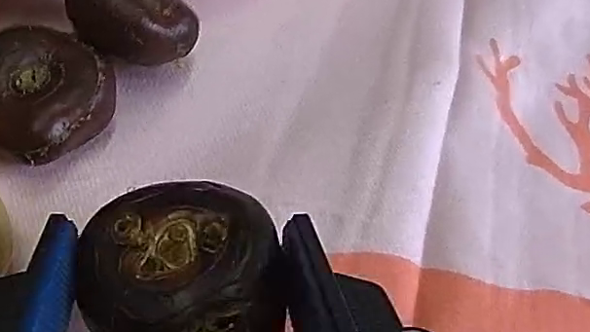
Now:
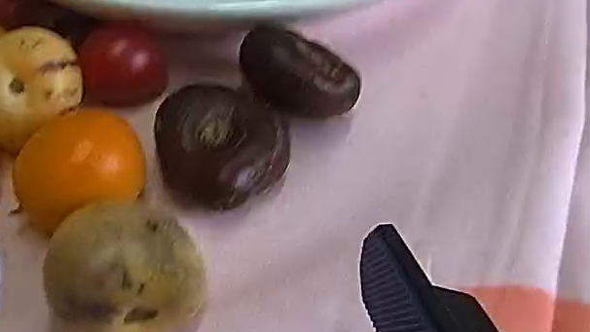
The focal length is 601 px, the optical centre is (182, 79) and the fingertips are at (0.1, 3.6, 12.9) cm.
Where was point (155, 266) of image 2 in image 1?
out of view
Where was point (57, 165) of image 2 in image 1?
out of view
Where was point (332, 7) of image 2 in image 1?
out of view
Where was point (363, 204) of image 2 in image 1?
[199, 158]
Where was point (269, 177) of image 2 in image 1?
[88, 127]
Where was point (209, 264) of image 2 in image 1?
[18, 222]
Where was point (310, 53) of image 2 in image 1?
out of view
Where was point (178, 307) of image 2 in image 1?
out of view
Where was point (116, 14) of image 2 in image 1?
out of view
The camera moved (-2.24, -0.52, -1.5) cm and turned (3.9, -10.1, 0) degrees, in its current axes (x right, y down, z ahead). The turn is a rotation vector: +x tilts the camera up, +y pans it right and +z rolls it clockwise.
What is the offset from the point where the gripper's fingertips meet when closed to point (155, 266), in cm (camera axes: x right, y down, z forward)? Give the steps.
Same point in image 1: out of view, so can't triangulate
Estimated depth ≈ 13.7 cm
Right of the camera = (x − centre x) × depth ÷ focal length = (155 − 182) × 13.7 ÷ 601 = -0.6 cm
Down from the camera = (y − centre y) × depth ÷ focal length = (266 − 79) × 13.7 ÷ 601 = 4.3 cm
From the fingertips = (right, down, depth) − fingertips = (-0.6, 4.3, 13.7) − (0.1, 3.6, 12.9) = (-0.7, 0.7, 0.8) cm
Between the fingers? maybe
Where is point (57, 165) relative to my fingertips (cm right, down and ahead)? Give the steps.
Same point in image 1: out of view, so can't triangulate
Estimated depth ≈ 16.7 cm
Right of the camera = (x − centre x) × depth ÷ focal length = (57 − 182) × 16.7 ÷ 601 = -3.5 cm
Down from the camera = (y − centre y) × depth ÷ focal length = (165 − 79) × 16.7 ÷ 601 = 2.4 cm
From the fingertips = (right, down, depth) − fingertips = (-3.5, 2.4, 16.7) − (0.1, 3.6, 12.9) = (-3.6, -1.2, 3.8) cm
Between the fingers? no
